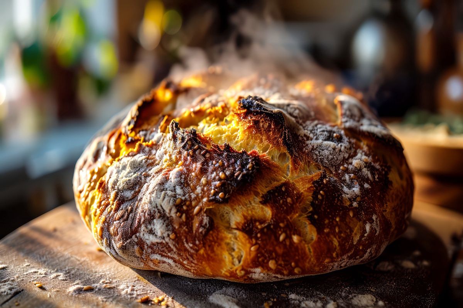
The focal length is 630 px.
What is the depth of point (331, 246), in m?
0.396
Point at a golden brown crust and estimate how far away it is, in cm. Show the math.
Location: (245, 180)
Edge pixels: (73, 183), (411, 183)
Size in pixels = 411 - 73 = 338 px
Real size ≈ 22.0 cm
Depth = focal length * real size / size in pixels = 630 * 22.0 / 338 = 41.0 cm
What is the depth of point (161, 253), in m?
0.393
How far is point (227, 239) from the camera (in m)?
0.393
